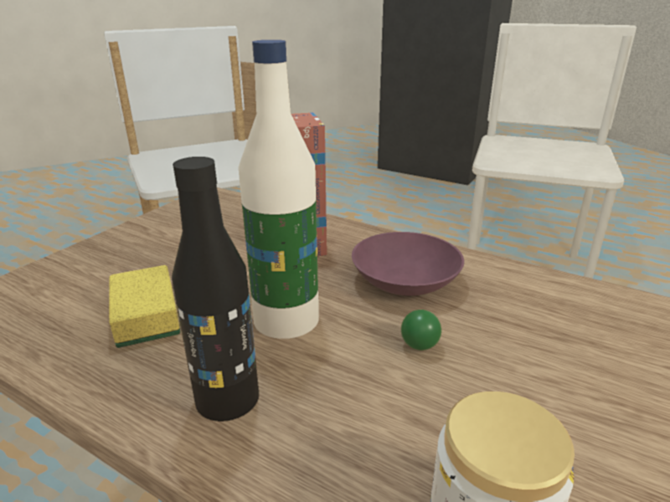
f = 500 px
Input: For the spot at pixel column 453, row 222 and the bottle at column 279, row 206, which is farther from the camera?
Output: the spot at pixel column 453, row 222
Input: Is the ball at column 421, row 330 at less than 200 mm from the camera? Write 1 for yes and 0 for no.
Output: 0
Input: The spot at pixel column 259, row 311 is how far from the camera (mm)?
Output: 552 mm
Input: How far apart are the bowl at column 407, row 262 and the ball at column 421, row 330 in real space, point to point (mm)?
Output: 193 mm
Input: Depth reading at the jar at column 502, row 453 (mm)?
Output: 304 mm
Input: Which has the lower depth value, the spot at pixel column 163, row 288 or the bowl at column 407, row 262?
Output: the spot at pixel column 163, row 288
Input: I want to know how far the jar at column 502, row 453 is from the bottle at column 279, row 206. I need it in mm.
Output: 288 mm
